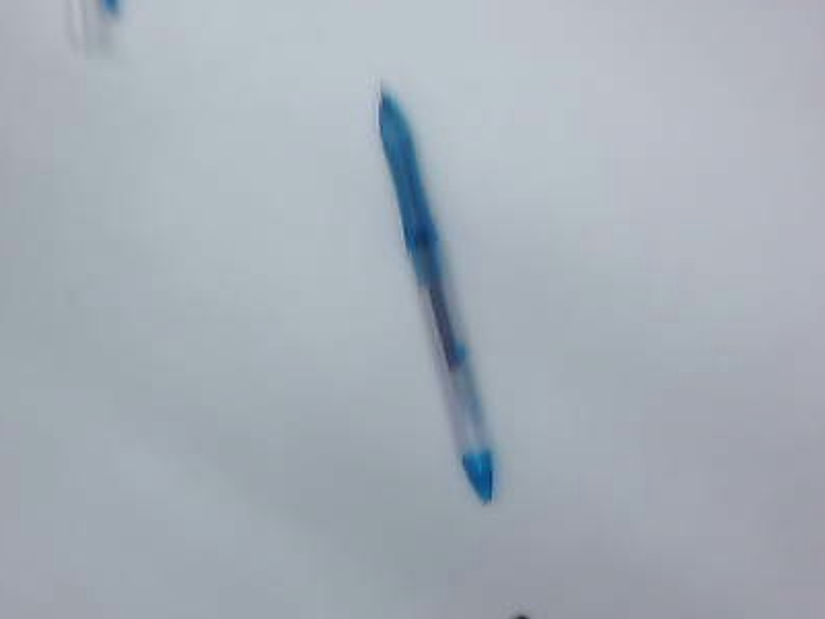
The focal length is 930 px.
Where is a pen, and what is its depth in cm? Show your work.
Position in the image: (396, 138)
Edges: (384, 89), (486, 500)
Size in the image = √((486 − 384)² + (500 − 89)²) = 423 px
True size ≈ 14.3 cm
Depth = focal length × true size / size in the image = 930 × 14.3 / 423 = 31.4 cm
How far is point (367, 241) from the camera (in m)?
0.317
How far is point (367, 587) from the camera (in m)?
0.325
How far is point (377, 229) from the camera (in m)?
0.316
